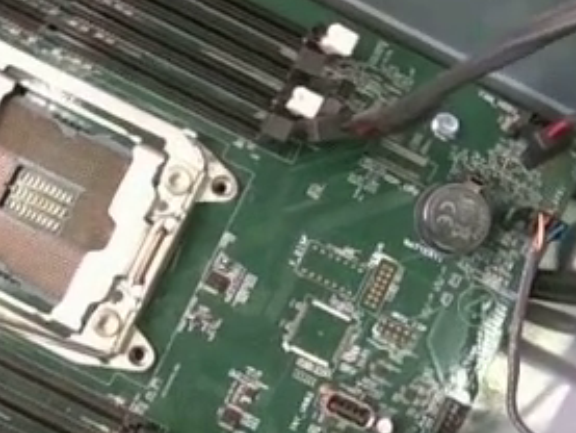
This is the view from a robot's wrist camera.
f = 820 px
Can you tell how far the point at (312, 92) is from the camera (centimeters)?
About 24.8 centimeters.
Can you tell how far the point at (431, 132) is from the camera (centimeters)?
About 25.6 centimeters from the camera.
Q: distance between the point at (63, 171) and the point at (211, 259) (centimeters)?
Roughly 5.1 centimeters in a straight line.
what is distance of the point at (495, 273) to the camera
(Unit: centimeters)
The depth is 25.3 centimeters.
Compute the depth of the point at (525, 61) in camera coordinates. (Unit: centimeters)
Its depth is about 23.6 centimeters.
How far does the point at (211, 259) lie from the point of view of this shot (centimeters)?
24.5 centimeters or so.
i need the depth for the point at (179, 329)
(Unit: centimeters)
About 24.2 centimeters from the camera.
